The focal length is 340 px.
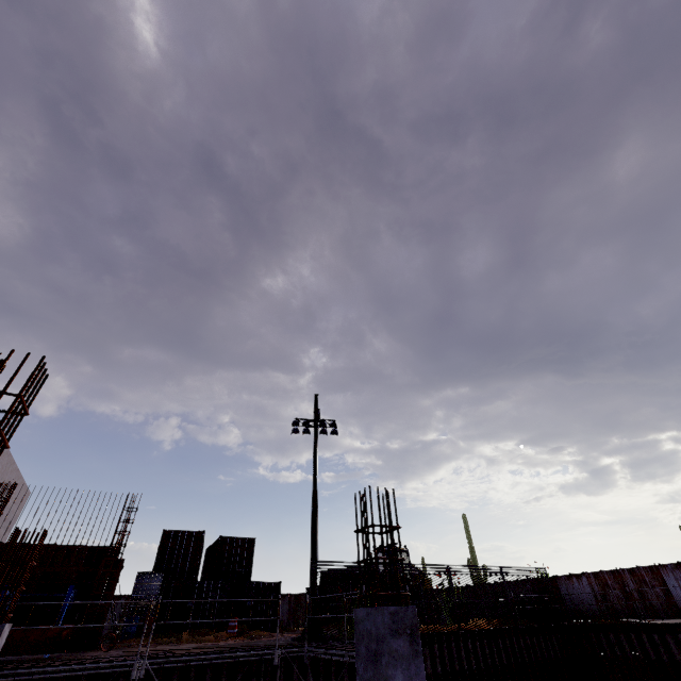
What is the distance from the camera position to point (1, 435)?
3572mm

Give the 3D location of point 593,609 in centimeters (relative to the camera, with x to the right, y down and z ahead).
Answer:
(1479, 1572, 1992)

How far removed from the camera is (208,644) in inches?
526

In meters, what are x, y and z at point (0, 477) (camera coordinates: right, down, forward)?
(-26.94, 10.84, 26.98)

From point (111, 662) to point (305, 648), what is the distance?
5576mm

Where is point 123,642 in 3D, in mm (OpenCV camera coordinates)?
(-8670, 12078, 13633)

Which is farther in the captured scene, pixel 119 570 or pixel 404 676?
pixel 119 570

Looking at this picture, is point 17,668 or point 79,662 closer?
point 17,668

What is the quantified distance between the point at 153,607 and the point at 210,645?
21.5 ft

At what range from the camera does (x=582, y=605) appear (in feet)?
66.9

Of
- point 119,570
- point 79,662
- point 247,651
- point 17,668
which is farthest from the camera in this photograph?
point 119,570

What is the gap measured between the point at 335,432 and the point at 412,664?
16087mm

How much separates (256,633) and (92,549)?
9494 millimetres

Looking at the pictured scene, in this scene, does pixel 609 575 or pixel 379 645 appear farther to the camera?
pixel 609 575

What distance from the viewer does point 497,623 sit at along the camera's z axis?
1909 centimetres

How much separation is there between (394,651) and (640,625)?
68.2 feet

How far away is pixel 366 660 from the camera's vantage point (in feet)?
13.7

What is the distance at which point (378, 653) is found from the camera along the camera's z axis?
4023mm

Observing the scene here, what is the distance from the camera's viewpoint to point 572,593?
21000mm

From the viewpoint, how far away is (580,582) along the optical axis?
2084 cm

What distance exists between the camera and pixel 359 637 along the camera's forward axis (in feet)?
14.4

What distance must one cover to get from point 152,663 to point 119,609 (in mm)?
17689

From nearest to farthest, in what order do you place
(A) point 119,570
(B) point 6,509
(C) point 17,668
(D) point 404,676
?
(D) point 404,676 → (C) point 17,668 → (A) point 119,570 → (B) point 6,509
